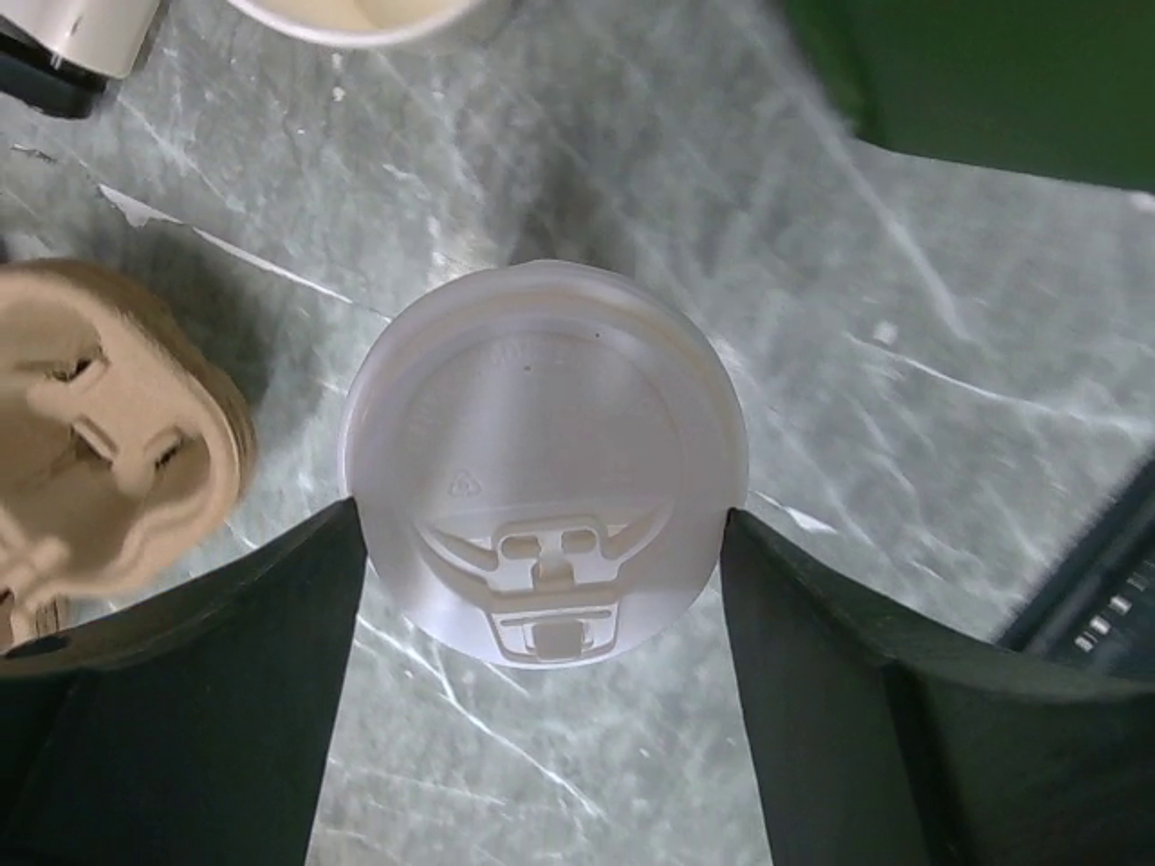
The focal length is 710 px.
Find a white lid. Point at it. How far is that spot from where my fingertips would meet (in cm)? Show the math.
Where the fingertips would meet: at (546, 521), depth ≈ 14.9 cm
White lid: at (544, 433), depth ≈ 13.2 cm
Ahead = object depth − fingertip depth = 13.2 − 14.9 = -1.7 cm
Right of the fingertips ≈ 0.0 cm
Down from the fingertips ≈ -1.8 cm
Total distance = √(ahead² + right² + down²) = √((-1.7)² + 0.0² + (-1.8)²) = 2.5 cm
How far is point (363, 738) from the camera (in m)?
0.098
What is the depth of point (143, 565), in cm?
24.6
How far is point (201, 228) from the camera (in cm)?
26.7
